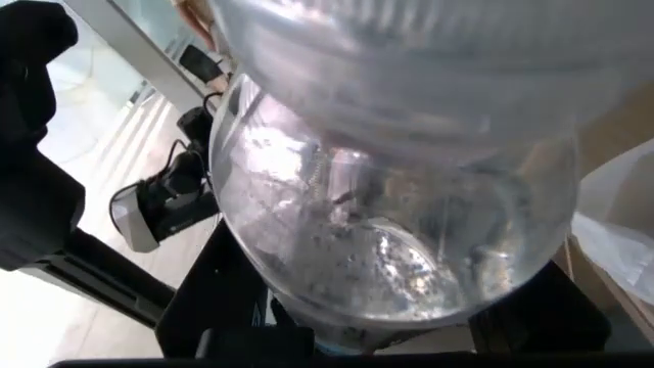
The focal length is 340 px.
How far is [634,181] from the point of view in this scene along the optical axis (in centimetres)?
48.8

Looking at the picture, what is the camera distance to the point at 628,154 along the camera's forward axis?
0.496m

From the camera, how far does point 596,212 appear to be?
490mm

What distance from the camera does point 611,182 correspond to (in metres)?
0.490

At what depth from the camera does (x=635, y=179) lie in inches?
19.22

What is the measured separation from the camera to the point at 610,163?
0.500m
